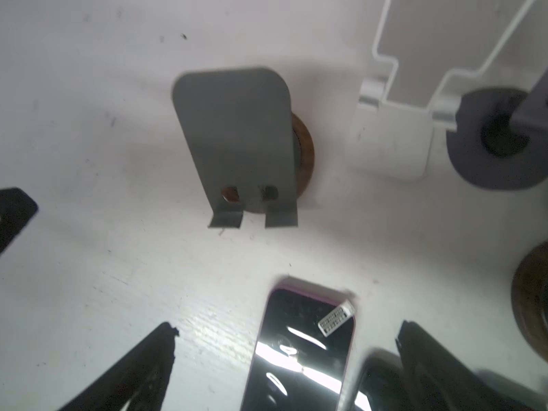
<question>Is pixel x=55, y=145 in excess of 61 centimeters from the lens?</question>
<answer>No</answer>
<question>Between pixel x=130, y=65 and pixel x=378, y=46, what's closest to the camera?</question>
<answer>Pixel x=378, y=46</answer>
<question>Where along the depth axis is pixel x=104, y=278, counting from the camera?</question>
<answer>22.9 centimeters</answer>
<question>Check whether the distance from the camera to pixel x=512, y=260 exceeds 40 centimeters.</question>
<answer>No</answer>
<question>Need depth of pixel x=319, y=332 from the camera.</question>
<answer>18.2 centimeters</answer>
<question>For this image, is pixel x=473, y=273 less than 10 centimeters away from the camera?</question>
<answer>No</answer>
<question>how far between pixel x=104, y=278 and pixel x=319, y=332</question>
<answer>20.4 centimeters</answer>
